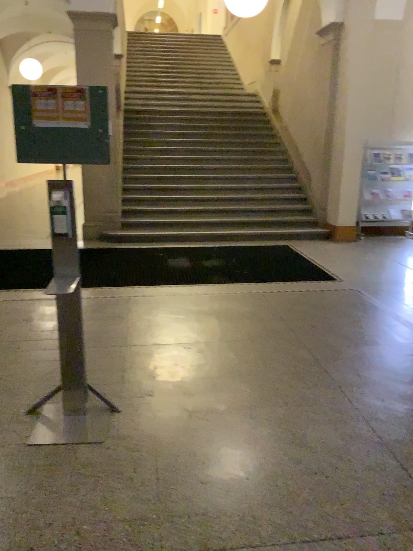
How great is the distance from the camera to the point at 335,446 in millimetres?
2556

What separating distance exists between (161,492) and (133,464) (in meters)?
0.24

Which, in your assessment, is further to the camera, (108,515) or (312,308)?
(312,308)

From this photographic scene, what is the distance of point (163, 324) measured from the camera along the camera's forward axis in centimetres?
419

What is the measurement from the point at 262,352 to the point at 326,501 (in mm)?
1574

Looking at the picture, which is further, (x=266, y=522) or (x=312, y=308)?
(x=312, y=308)

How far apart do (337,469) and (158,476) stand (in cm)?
86

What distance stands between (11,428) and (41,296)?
2.40 m

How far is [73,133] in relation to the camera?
8.58 feet

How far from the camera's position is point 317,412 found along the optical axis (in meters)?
2.87

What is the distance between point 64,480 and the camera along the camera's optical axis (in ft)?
7.44

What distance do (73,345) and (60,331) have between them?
0.12 metres

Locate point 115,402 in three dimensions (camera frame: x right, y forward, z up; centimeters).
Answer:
(-55, 294, -76)

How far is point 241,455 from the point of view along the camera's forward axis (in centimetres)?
247

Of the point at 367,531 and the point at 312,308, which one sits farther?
the point at 312,308

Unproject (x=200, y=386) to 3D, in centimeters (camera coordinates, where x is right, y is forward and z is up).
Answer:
(-4, 316, -72)

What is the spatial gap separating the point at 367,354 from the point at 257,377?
3.06ft

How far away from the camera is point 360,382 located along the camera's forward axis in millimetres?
3230

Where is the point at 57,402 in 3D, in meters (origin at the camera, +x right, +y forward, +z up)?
(-0.88, 2.90, -0.76)

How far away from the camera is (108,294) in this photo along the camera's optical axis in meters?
4.93

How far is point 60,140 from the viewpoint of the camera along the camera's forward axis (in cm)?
260
